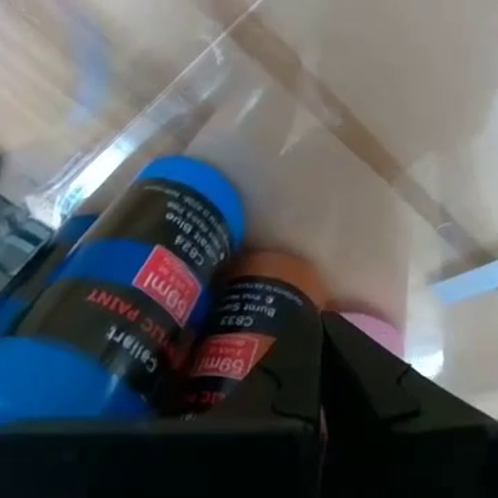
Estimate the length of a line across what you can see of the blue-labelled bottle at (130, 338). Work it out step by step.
Physical size ≈ 3.1 cm
Opposite edges: (56, 274), (175, 378)
Apparent size = √((175 − 56)² + (378 − 274)²) = 158 px
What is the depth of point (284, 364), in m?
0.075
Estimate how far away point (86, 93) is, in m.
0.114
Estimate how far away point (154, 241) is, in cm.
9.6
